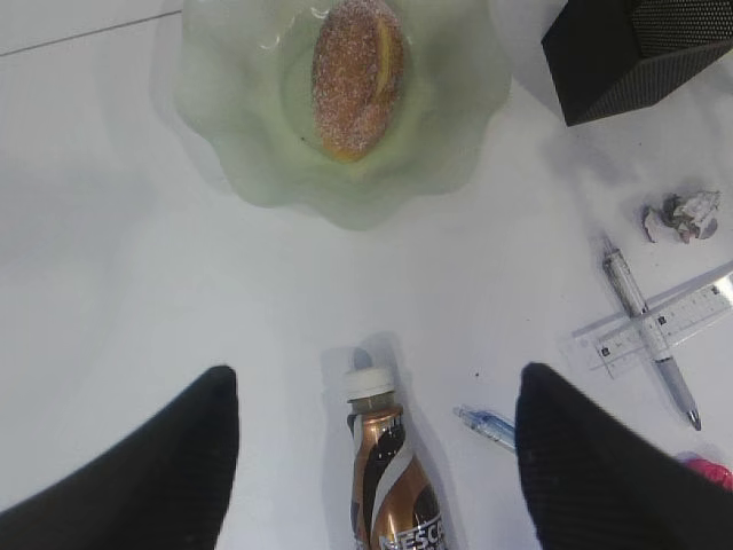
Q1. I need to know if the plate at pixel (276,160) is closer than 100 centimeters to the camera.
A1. yes

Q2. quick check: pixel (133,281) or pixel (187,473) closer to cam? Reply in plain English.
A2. Pixel (187,473).

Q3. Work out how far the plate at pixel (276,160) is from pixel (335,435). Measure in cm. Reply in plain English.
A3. It's about 19.8 centimeters.

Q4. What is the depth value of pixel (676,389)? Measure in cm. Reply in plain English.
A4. 40.2 centimeters or so.

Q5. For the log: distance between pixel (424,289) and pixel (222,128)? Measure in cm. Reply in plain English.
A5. About 17.8 centimeters apart.

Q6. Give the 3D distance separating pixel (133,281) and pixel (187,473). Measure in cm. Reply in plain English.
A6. About 34.0 centimeters, straight-line.

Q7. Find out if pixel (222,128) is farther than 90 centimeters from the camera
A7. no

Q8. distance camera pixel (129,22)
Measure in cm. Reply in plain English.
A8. 42.5 centimeters or so.

